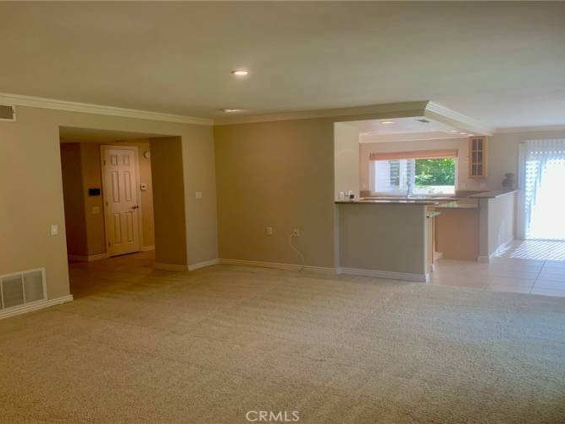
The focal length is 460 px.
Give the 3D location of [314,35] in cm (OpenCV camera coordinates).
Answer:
(20, -109, 283)

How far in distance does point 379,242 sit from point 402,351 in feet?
8.86

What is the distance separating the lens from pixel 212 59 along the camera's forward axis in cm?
339

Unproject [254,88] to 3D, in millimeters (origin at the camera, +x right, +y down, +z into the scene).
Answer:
(-278, -1231, 4568)

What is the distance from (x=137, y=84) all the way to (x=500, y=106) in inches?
187

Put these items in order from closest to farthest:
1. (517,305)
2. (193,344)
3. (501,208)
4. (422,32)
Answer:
1. (422,32)
2. (193,344)
3. (517,305)
4. (501,208)

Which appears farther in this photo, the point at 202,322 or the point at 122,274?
the point at 122,274

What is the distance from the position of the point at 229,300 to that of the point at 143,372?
189cm

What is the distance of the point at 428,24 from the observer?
2642 mm

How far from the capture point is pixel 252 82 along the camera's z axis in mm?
4267

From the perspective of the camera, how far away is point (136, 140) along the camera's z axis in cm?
786

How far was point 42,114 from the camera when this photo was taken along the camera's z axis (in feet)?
16.6

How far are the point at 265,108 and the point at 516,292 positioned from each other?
3.81 meters

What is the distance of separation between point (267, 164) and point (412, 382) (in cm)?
435

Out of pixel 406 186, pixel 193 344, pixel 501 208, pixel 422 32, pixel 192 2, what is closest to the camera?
pixel 192 2

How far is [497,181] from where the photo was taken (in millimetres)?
9608

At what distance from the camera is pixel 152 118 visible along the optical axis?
6.24 metres

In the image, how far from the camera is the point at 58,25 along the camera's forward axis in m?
2.58

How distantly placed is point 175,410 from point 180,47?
2321 mm

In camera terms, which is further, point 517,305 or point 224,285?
point 224,285

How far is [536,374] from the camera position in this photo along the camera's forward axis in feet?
10.3

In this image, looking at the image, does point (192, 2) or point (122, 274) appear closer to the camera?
point (192, 2)

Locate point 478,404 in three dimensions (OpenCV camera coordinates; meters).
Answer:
(1.20, 1.17, 2.78)
